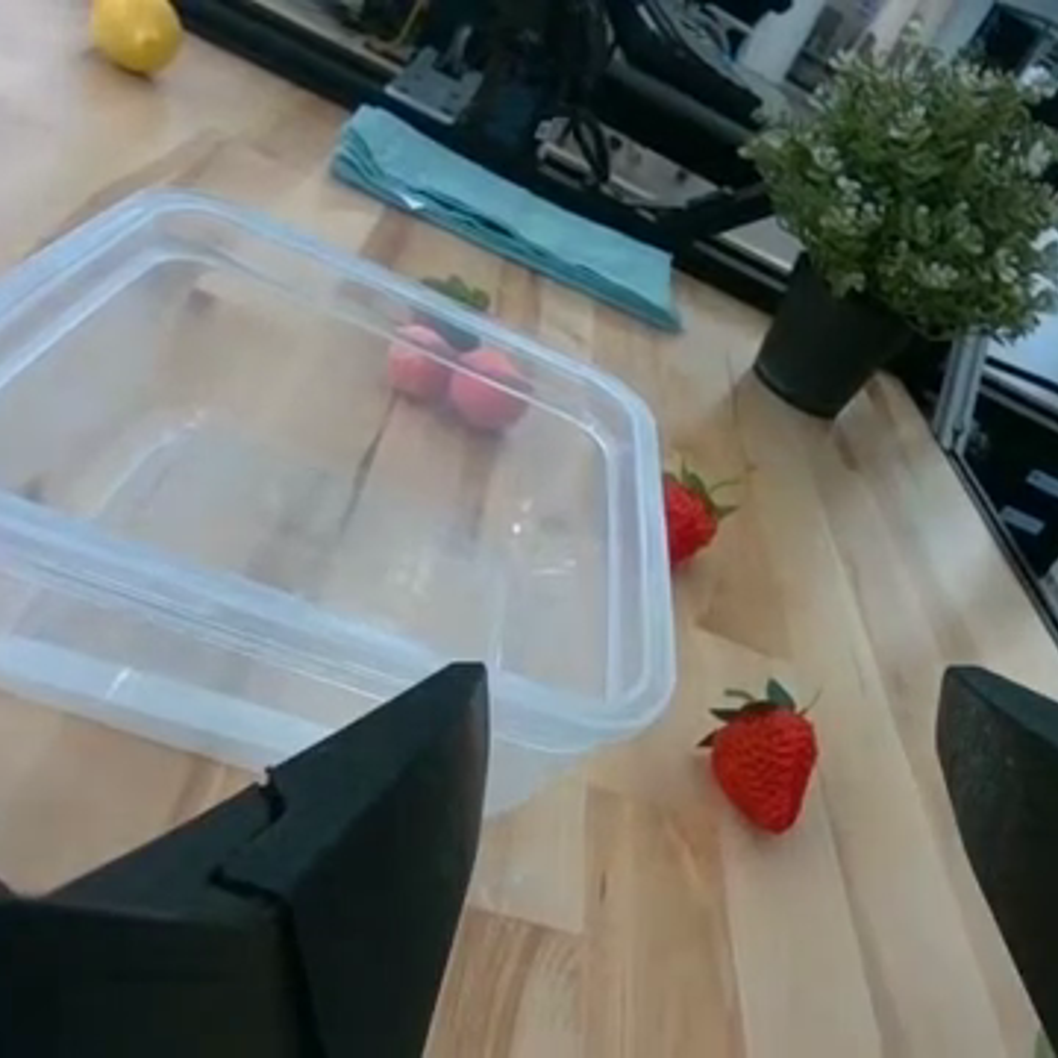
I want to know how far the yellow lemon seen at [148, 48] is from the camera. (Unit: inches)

20.2

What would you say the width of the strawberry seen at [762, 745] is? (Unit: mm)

35

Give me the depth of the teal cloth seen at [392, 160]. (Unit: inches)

22.5

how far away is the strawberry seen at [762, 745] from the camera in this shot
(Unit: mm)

293

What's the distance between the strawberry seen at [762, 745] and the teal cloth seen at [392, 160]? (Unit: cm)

44.3

